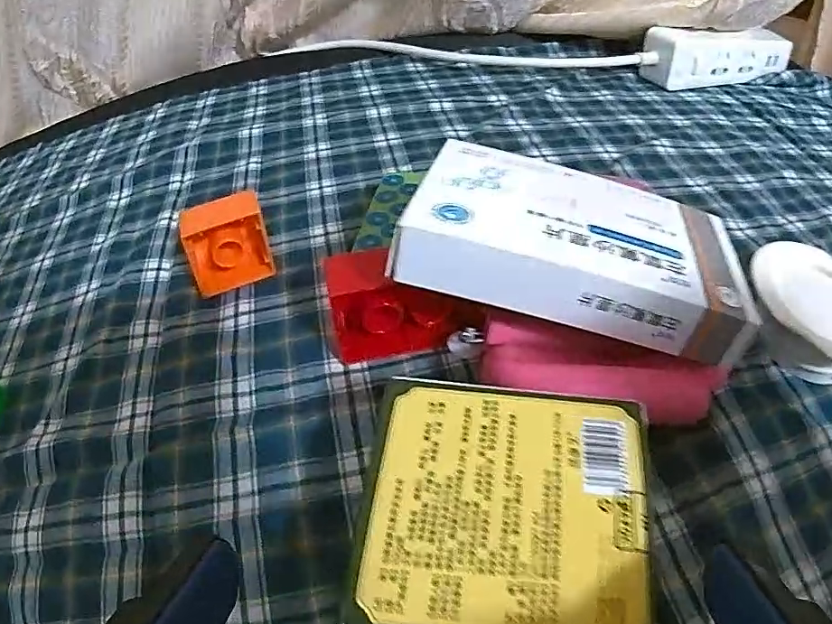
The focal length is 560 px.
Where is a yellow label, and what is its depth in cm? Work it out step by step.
Position in the image: (509, 511)
Endpoints: (372, 503), (646, 531)
Span in the image = √((646 − 372)² + (531 − 503)²) = 275 px
Real span ≈ 6.0 cm
Distance from the camera = focal length × real span ÷ span in the image = 560 × 6.0 ÷ 275 = 12.2 cm
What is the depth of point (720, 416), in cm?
17.1
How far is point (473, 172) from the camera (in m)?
0.161
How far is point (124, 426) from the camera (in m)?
0.159
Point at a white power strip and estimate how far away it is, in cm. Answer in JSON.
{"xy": [695, 59], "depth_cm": 34.3}
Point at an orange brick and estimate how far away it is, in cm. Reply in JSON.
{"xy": [223, 234], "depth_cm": 18.7}
